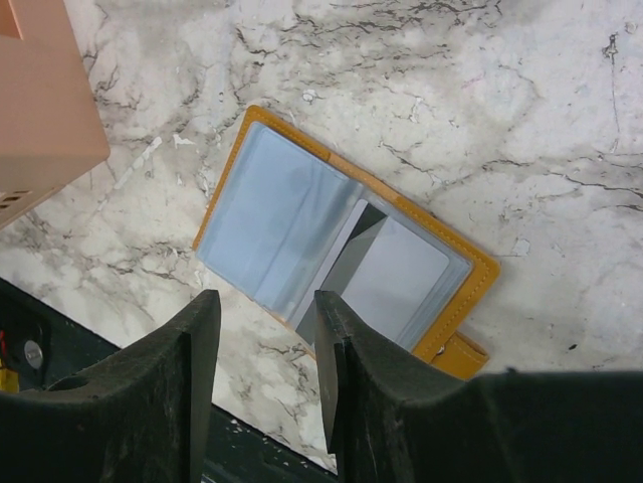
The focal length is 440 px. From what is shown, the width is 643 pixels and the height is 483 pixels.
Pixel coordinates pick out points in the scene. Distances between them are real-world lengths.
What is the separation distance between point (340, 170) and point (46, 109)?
207 mm

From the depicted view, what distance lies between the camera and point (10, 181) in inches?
11.65

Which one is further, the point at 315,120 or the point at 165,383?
the point at 315,120

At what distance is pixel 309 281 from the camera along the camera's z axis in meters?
0.240

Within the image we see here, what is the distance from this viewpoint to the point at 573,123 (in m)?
0.185

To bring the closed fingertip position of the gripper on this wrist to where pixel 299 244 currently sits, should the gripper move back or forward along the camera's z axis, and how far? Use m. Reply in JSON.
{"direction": "forward", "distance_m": 0.092}

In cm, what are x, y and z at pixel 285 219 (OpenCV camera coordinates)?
(-2.0, -1.2, 24.0)

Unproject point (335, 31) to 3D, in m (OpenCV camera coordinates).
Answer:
(0.007, -0.107, 0.224)

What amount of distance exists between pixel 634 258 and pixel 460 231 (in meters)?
0.067

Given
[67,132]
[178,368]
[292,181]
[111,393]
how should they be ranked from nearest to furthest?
[111,393]
[178,368]
[292,181]
[67,132]

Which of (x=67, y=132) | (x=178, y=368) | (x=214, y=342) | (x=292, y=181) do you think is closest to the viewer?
(x=178, y=368)

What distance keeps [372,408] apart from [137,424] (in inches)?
1.37

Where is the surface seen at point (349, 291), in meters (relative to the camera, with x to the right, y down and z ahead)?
(0.014, 0.026, 0.227)

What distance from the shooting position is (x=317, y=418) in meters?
0.265

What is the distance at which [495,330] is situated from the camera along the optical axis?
0.211 meters

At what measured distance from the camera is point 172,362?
8.4cm

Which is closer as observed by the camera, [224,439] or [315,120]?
[315,120]

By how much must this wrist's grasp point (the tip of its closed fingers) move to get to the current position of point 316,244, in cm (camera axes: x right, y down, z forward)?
(1.6, -1.8, 8.7)

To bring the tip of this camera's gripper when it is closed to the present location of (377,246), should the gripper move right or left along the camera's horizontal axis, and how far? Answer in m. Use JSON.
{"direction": "right", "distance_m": 0.045}

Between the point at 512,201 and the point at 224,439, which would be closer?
the point at 512,201

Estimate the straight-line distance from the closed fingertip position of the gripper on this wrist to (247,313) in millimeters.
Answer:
135

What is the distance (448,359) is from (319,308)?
0.344ft

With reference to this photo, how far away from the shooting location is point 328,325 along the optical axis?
112 mm

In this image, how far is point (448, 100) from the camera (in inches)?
8.06

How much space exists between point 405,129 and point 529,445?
19.8 centimetres

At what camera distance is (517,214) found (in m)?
0.199

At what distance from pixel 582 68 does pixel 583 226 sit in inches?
2.50
